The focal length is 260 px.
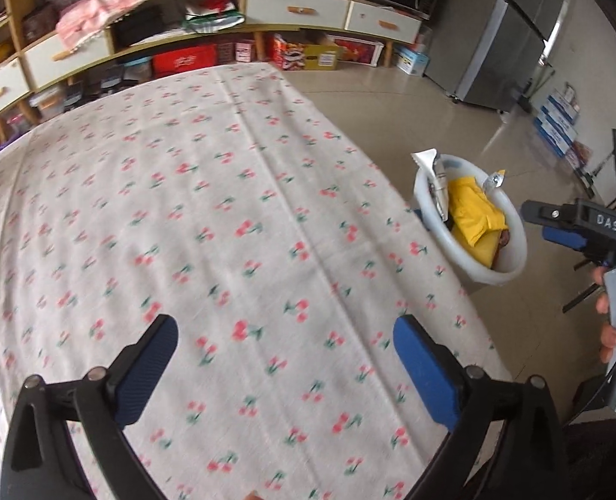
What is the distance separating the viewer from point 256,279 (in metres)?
0.176

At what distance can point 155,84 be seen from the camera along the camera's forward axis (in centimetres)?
27.1

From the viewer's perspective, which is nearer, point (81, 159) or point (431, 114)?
point (81, 159)

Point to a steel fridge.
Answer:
[506,39]

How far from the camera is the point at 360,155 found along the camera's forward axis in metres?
0.266

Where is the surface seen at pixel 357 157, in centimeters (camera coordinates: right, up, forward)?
(5.3, 9.7, 26.3)

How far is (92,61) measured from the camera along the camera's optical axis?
1.800 feet

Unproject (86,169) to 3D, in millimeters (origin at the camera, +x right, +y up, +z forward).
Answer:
(-226, 83, 191)

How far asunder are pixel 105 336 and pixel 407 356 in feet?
0.600

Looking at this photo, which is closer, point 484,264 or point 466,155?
point 484,264

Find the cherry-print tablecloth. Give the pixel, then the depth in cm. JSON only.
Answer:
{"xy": [210, 232], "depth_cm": 18.6}

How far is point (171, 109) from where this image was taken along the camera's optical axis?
24.8cm

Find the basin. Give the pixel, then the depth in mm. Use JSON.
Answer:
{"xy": [510, 258], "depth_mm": 286}

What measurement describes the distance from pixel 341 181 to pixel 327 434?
8.11 inches

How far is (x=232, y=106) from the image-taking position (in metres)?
0.260

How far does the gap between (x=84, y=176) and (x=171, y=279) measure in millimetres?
163

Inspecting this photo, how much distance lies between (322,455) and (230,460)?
0.184 ft

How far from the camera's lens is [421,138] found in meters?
0.895

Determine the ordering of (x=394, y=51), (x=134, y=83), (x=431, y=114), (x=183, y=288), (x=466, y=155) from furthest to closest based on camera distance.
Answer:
(x=394, y=51)
(x=431, y=114)
(x=466, y=155)
(x=134, y=83)
(x=183, y=288)

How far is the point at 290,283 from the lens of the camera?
17.8 cm
